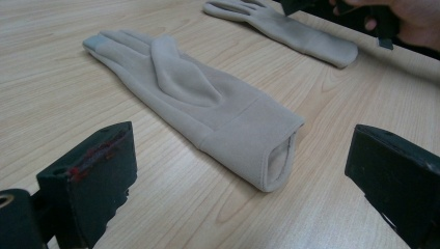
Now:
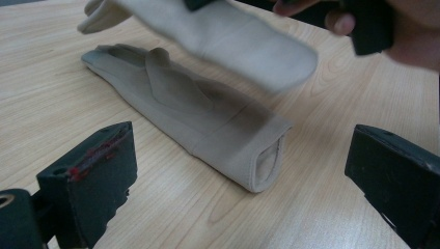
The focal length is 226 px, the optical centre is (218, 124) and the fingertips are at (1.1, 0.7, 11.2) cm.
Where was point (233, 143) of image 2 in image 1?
[243, 138]
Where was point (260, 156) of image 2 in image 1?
[272, 153]
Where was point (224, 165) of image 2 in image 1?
[234, 162]
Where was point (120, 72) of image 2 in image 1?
[124, 59]
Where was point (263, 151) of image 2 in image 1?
[274, 149]
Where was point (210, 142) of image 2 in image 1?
[218, 137]
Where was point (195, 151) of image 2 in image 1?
[203, 146]
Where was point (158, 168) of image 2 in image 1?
[163, 163]
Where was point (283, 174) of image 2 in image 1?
[294, 173]
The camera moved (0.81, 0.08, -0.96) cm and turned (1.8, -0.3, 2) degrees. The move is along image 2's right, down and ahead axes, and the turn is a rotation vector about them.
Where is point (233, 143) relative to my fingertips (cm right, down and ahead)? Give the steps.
Same point in image 1: (243, 138)
Lens distortion: small
Without the rotation = (243, 138) rotated by (-1.8, 0.3, -2) degrees = (245, 144)
Disparity in x = 245 - 233 = 12 px
Pixels from centre = 245 - 218 = 27 px
Depth = (focal length · move right - pixels from centre · move ahead) / disparity = (226 · 0.81 - 27 · (-0.96)) / 12 = (183.06 - (-25.92)) / 12 = 208.98 / 12 = 17.4 cm
Right of the camera = (x - centre x) · depth / focal length = (233 - 218) · 17.4 / 226 = 1.2 cm
Down from the camera = (y - centre y) · depth / focal length = (143 - 124) · 17.4 / 226 = 1.5 cm
From the fingertips = (right, down, depth) - fingertips = (1.2, 1.5, 17.4) - (1.1, 0.7, 11.2) = (0.1, 0.8, 6.2) cm
Would closing now pinch that exact spot? no
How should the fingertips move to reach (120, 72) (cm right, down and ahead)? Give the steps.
Same point in image 1: (124, 59)
Lens distortion: small
Without the rotation = (124, 59) rotated by (-1.8, 0.3, -2) degrees = (124, 70)
Disparity in x = 124 - 120 = 4 px, too small to triangulate
Depth by eye ≈ 23.5 cm
Right of the camera = (x - centre x) · depth / focal length = (120 - 218) · 23.5 / 226 = -10.2 cm
Down from the camera = (y - centre y) · depth / focal length = (72 - 124) · 23.5 / 226 = -5.4 cm
From the fingertips = (right, down, depth) - fingertips = (-10.2, -5.4, 23.5) - (1.1, 0.7, 11.2) = (-11.3, -6.1, 12.3) cm
Would closing now pinch that exact spot? no
